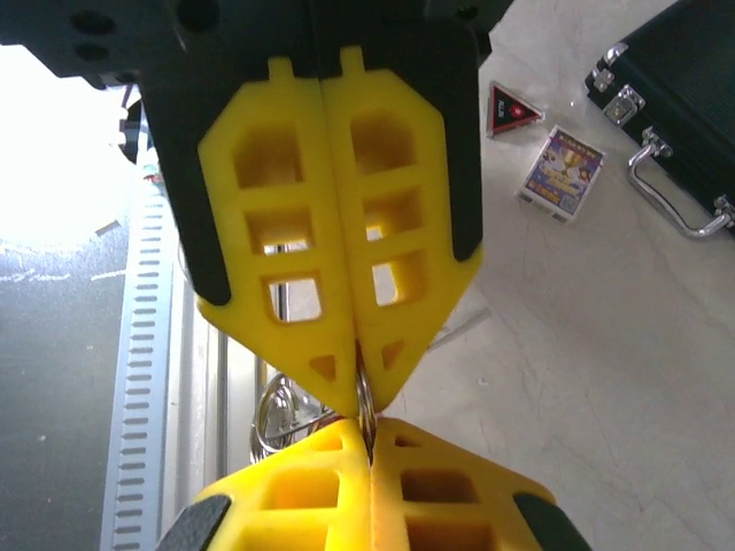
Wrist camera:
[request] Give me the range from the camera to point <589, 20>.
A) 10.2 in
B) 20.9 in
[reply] B
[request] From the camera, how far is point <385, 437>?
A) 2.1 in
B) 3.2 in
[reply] B
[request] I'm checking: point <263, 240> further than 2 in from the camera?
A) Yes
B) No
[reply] A
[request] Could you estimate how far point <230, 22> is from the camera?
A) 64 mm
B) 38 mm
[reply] A
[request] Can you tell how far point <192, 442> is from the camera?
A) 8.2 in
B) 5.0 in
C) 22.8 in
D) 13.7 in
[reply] D
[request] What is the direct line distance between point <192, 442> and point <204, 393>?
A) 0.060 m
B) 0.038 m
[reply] B
